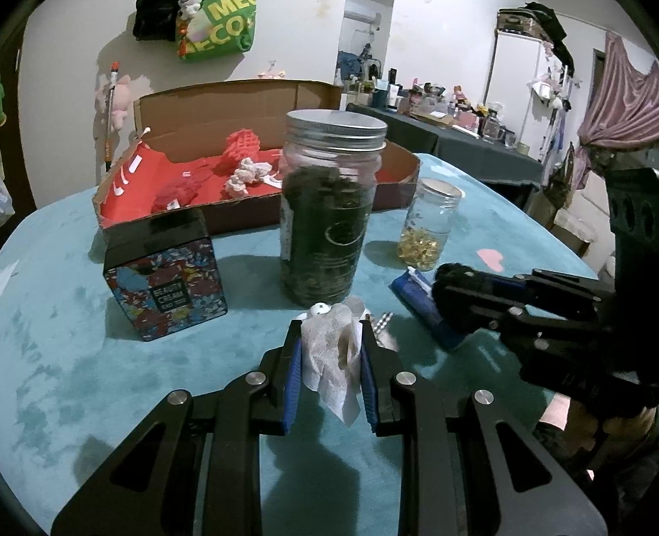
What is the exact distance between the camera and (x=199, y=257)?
13.2 cm

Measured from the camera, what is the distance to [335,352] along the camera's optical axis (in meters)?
0.107

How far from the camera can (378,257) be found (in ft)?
0.792

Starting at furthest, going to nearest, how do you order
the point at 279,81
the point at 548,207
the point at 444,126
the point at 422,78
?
the point at 548,207
the point at 422,78
the point at 444,126
the point at 279,81

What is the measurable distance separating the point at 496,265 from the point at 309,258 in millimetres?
230

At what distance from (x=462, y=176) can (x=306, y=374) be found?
560mm

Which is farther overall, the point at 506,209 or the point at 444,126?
the point at 444,126

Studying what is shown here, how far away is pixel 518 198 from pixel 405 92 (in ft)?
3.492

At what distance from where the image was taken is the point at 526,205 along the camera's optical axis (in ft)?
4.638

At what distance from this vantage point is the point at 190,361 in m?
0.138

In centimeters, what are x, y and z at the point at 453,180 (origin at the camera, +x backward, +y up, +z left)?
(-47.4, 18.1, -25.9)

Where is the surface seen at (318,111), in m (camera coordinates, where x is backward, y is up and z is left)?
(-0.132, 0.091, 0.006)

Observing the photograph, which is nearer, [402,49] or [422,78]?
[402,49]

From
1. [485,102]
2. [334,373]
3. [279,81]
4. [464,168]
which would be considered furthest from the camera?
[485,102]

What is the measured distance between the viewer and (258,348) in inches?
6.08

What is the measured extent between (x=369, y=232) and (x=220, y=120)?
0.328m

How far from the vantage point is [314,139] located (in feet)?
0.370

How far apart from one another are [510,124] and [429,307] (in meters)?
2.033

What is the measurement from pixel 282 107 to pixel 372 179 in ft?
1.209

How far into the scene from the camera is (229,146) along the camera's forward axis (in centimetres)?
32.3

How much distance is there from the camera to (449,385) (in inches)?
5.77

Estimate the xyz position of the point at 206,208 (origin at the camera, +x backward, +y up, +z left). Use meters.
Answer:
(-0.204, 0.051, 0.107)

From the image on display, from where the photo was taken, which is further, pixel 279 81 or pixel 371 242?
pixel 279 81
